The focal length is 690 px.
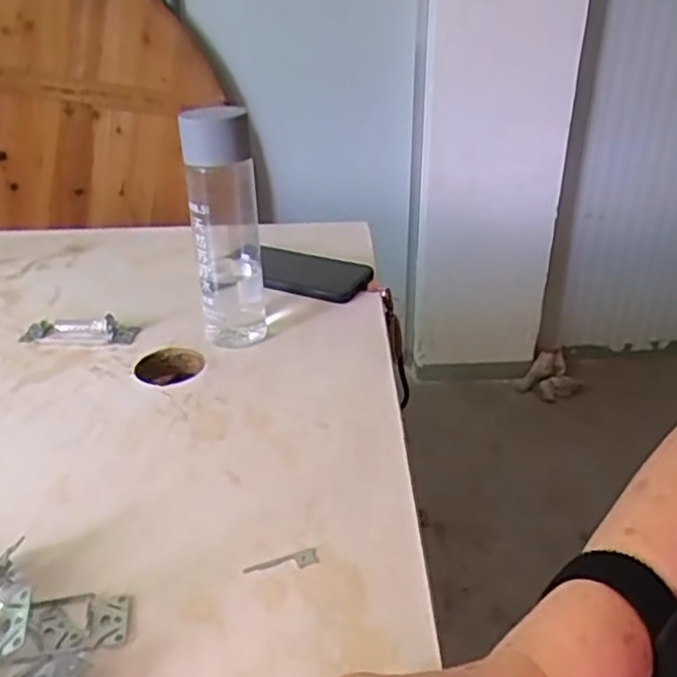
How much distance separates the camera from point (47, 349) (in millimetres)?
610

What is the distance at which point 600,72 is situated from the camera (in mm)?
1038

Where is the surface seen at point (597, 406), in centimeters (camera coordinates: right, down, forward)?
(63.4, 16.6, 168.5)

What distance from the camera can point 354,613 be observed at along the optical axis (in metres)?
0.372

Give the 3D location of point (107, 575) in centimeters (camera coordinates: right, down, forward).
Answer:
(-13.2, 13.5, 39.2)

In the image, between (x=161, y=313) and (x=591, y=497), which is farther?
(x=591, y=497)

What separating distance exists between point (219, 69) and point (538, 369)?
1.003m

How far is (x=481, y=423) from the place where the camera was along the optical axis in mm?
1593

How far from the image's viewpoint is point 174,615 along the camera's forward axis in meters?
0.372

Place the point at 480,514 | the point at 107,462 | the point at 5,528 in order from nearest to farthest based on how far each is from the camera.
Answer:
the point at 5,528, the point at 107,462, the point at 480,514

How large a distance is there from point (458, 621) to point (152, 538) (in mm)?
897

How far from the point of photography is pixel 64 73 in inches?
53.56

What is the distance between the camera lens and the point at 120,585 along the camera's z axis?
387 millimetres

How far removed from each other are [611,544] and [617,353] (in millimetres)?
1582

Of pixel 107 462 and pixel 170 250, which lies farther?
pixel 170 250

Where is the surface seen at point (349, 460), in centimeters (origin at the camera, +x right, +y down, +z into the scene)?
(0.7, 8.4, 46.9)

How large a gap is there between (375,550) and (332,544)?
0.026 meters

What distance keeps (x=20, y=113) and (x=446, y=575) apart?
1.202 metres

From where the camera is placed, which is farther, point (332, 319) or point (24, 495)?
point (332, 319)

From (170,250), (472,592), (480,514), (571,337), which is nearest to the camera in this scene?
(170,250)

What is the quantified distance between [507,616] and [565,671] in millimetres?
994

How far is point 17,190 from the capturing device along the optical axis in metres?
1.413

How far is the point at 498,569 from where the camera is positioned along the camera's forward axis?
125.3cm
